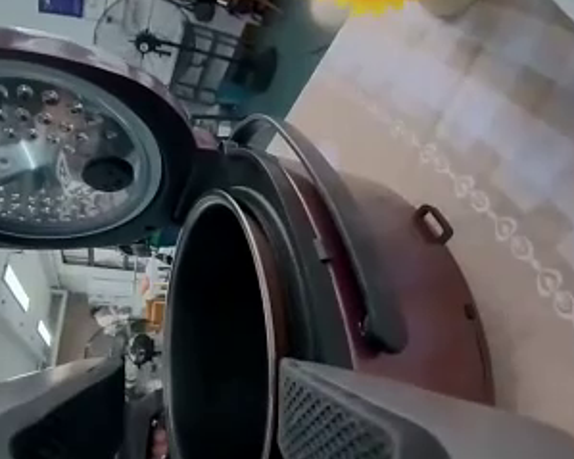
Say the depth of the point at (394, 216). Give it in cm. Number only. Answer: 19.0
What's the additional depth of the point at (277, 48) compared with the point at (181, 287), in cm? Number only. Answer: 185.8
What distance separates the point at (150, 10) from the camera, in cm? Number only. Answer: 205.9
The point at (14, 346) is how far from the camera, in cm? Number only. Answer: 295.7
